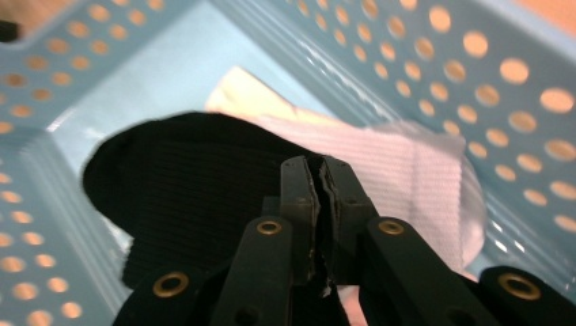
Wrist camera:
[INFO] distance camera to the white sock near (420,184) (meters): 0.129
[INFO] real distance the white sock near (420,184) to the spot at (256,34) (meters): 0.138
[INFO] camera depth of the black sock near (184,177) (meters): 0.140
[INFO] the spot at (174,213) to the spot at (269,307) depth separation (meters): 0.088
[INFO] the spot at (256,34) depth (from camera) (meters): 0.193
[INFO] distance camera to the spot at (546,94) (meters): 0.092
